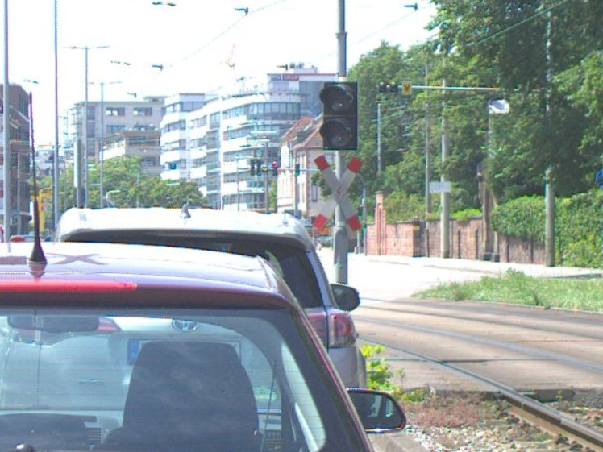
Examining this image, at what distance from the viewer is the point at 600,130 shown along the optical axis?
250 feet

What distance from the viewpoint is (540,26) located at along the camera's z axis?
2966 inches

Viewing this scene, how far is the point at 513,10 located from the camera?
75.8 metres

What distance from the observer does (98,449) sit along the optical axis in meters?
5.55
